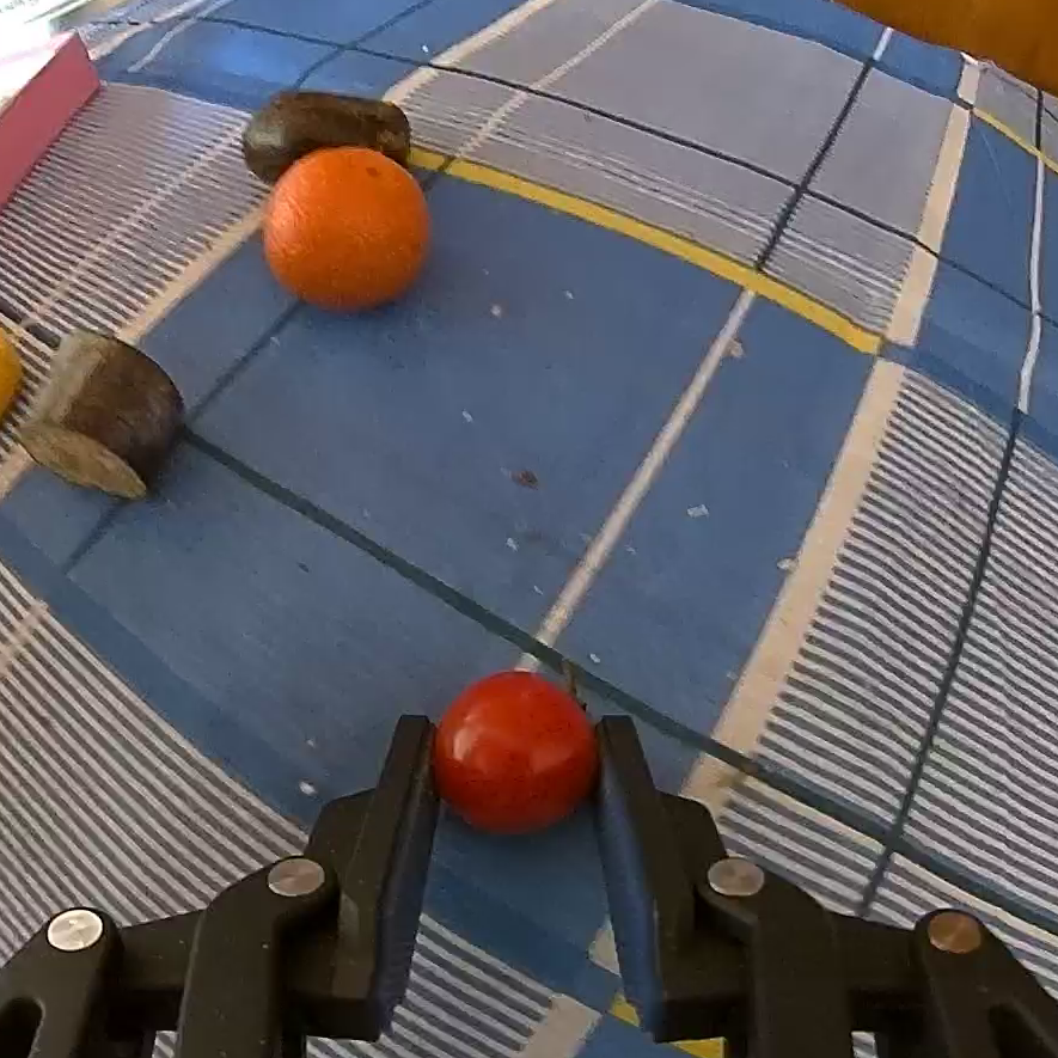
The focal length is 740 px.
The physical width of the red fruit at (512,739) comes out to 25 mm.
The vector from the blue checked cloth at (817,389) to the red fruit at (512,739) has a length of 111 mm.
